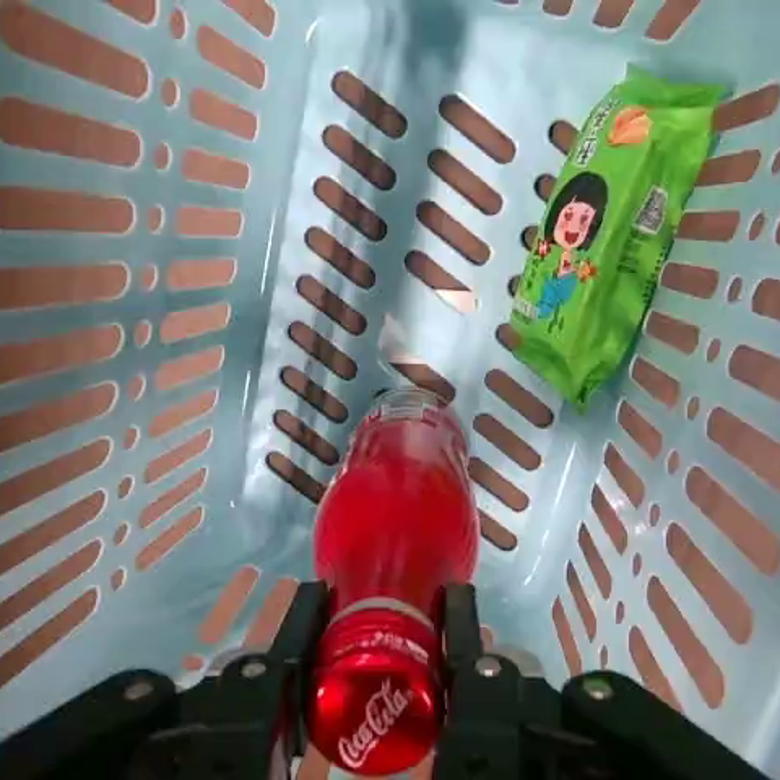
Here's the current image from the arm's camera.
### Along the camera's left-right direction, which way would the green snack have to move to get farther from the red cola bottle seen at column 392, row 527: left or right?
right

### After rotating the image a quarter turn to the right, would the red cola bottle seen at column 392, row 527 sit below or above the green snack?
above

